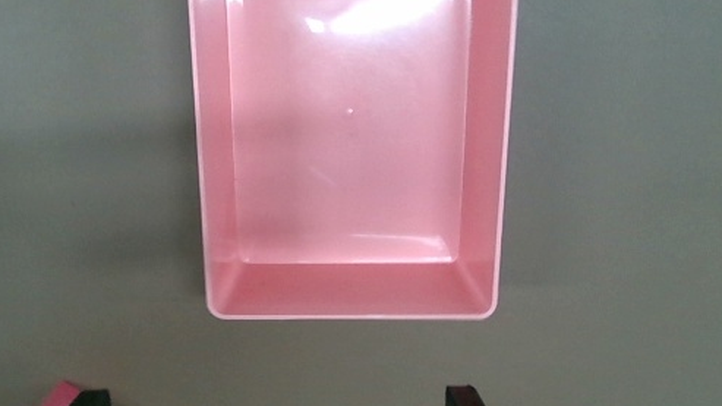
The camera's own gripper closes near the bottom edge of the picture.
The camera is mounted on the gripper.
fingertips to the pink tray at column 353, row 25 along approach axis (cm): 36.4
lateral correction for the pink tray: right
the pink tray vert. offset from the gripper's centerline, wrist cam (cm; positive means down): -16.4
